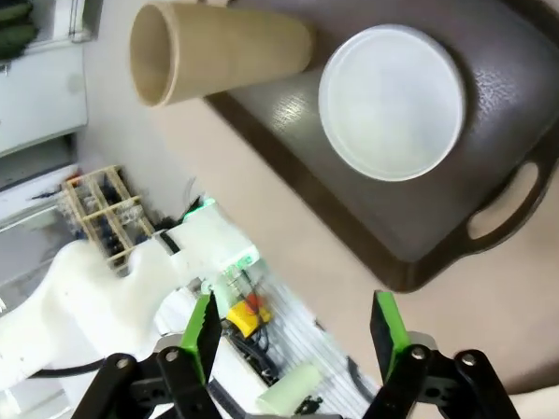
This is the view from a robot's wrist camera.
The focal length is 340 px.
The z-distance from the camera to the spot at pixel (359, 112) is 265 millimetres.
The distance between the lens and the spot at pixel (81, 418) is 70 millimetres.
The 3D distance between the spot at pixel (81, 418) and the spot at pixel (179, 76) comes to 206 millimetres.
The distance from the camera to the spot at pixel (40, 391) is 2544 millimetres.
Judging by eye, the spot at pixel (179, 76) is 212 millimetres from the camera.
From where the picture was taken, the spot at pixel (492, 107) is about 221 millimetres away.
